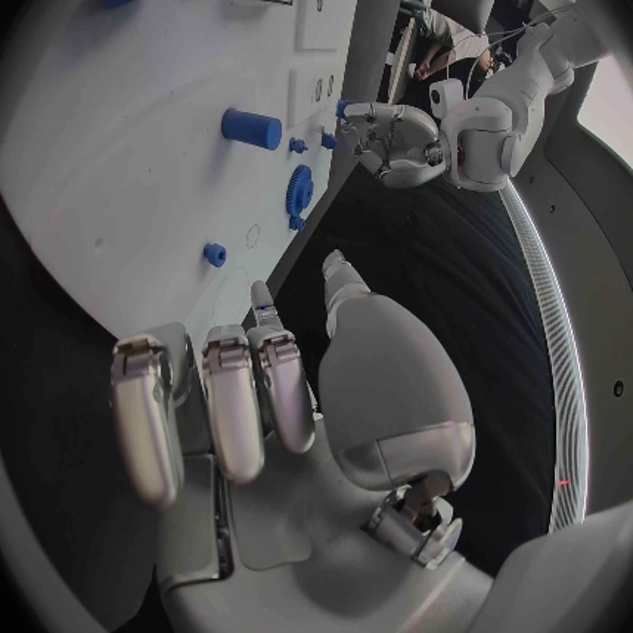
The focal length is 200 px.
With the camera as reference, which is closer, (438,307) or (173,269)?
(173,269)

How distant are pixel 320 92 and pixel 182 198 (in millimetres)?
210

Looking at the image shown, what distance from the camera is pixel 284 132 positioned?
0.175 m

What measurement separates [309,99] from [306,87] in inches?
0.64

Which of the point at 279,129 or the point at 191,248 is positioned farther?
the point at 191,248

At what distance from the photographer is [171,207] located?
8.9 centimetres

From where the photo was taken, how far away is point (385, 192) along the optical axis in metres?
1.057

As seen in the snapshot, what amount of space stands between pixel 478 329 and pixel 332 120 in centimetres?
95.4

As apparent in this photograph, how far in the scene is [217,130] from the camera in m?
0.094

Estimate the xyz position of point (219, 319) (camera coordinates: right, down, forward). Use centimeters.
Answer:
(-10.8, 0.3, 20.5)

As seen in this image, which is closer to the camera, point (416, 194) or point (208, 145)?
point (208, 145)

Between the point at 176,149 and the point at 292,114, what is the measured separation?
0.143m

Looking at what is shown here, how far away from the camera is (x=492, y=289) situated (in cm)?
89.4

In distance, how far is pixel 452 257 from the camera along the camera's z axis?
0.927m

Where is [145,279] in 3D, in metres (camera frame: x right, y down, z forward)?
(-0.098, -0.016, 0.089)

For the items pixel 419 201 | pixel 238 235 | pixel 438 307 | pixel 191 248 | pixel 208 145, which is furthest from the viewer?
pixel 419 201

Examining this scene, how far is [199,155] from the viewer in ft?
0.300

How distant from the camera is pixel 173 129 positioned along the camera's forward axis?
68mm

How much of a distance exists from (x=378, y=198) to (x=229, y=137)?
1102 millimetres

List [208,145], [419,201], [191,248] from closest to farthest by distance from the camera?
1. [208,145]
2. [191,248]
3. [419,201]

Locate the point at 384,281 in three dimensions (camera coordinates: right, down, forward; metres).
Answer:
(0.280, -0.117, 0.784)

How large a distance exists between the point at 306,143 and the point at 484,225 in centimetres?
176.7

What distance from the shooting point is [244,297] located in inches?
9.60
